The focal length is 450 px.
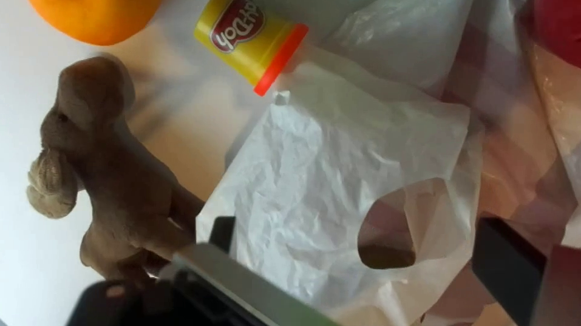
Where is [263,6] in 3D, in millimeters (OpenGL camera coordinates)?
(-17, 100, -286)

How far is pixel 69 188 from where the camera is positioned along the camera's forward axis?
0.290 metres

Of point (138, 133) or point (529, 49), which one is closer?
point (529, 49)

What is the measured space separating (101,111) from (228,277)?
0.206m

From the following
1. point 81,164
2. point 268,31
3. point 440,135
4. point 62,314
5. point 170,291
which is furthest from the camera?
point 62,314

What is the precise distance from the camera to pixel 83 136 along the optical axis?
0.281 m

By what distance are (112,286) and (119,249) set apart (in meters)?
0.243

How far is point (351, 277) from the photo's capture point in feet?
0.748

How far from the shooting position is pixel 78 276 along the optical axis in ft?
1.376

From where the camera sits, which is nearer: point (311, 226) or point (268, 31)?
point (311, 226)

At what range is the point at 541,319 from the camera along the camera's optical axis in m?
0.091

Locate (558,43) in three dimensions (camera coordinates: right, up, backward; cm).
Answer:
(14.3, 6.4, -24.6)

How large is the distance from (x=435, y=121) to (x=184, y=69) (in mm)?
175

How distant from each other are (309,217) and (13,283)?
361 millimetres

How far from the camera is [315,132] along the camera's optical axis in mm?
222

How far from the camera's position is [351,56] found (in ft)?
0.898

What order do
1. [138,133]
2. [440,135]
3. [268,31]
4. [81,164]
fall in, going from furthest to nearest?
[138,133] > [81,164] > [268,31] > [440,135]

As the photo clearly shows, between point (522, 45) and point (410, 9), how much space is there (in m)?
0.073

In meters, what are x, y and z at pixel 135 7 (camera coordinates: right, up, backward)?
(-0.085, 0.086, -0.243)

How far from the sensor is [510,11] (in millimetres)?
255

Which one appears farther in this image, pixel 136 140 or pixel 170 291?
pixel 136 140

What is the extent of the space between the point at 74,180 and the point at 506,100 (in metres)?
0.286

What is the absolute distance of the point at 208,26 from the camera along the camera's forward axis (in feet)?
0.839
